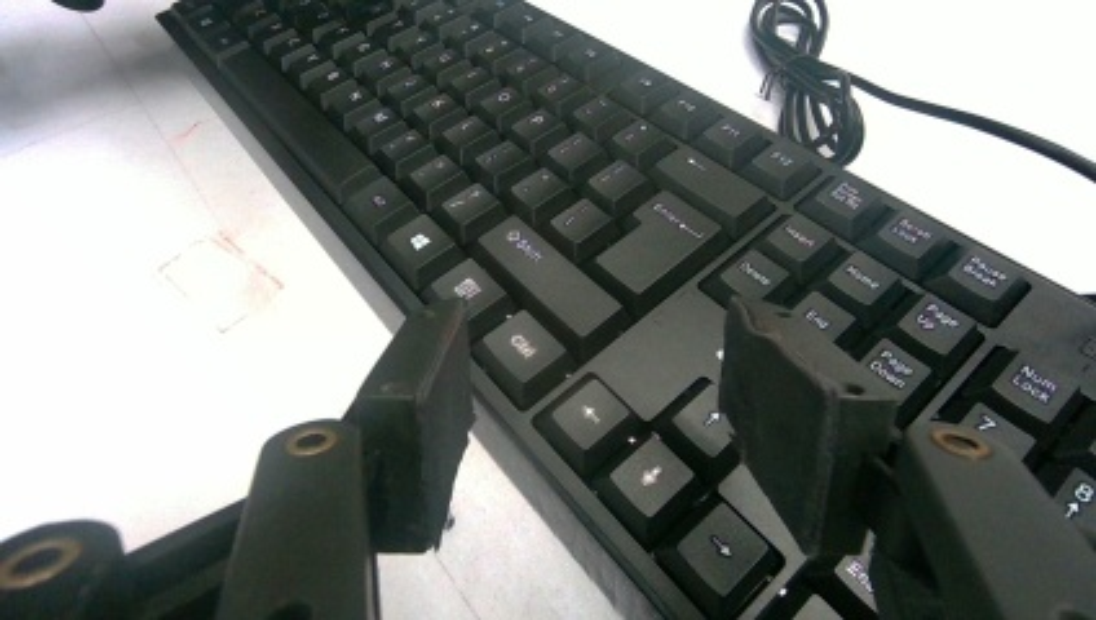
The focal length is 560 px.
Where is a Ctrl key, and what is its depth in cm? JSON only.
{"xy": [523, 357], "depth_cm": 13.7}
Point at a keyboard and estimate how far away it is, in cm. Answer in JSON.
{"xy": [538, 187], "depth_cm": 16.9}
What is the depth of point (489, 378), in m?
0.140
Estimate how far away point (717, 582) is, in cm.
10.6
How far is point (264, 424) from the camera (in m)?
0.153
